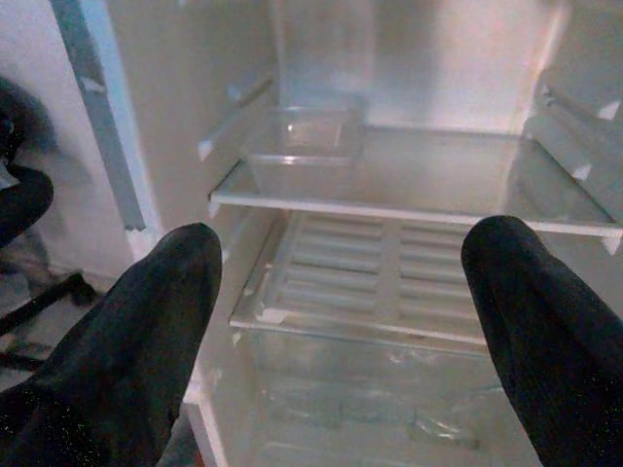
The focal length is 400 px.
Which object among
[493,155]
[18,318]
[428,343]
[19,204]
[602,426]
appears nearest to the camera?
[602,426]

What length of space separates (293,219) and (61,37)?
0.396 meters

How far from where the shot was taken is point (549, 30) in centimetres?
45.1

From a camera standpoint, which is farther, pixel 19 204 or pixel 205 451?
pixel 19 204

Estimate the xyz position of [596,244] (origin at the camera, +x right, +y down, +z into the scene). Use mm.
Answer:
(267, 16, 366)

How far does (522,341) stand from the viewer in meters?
0.075

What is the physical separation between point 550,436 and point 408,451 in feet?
1.916

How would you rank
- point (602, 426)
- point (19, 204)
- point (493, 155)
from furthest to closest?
point (19, 204), point (493, 155), point (602, 426)

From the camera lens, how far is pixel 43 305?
1.058 meters

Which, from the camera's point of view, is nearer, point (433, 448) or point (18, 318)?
point (433, 448)

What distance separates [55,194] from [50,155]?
0.364ft

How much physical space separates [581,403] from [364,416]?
0.605 metres

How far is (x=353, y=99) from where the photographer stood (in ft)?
1.775

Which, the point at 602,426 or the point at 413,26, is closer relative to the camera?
the point at 602,426

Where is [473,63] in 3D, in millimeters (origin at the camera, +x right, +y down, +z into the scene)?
(203, -204, 489)

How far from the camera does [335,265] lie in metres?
0.533

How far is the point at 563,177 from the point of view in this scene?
1.505 feet

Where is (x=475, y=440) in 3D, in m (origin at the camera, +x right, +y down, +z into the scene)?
(0.230, 0.296, 0.547)

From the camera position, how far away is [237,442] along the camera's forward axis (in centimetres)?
53.5

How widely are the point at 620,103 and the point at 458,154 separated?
0.196 metres

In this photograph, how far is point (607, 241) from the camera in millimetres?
329

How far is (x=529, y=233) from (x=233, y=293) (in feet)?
1.295

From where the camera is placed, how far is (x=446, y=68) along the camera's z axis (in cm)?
49.8
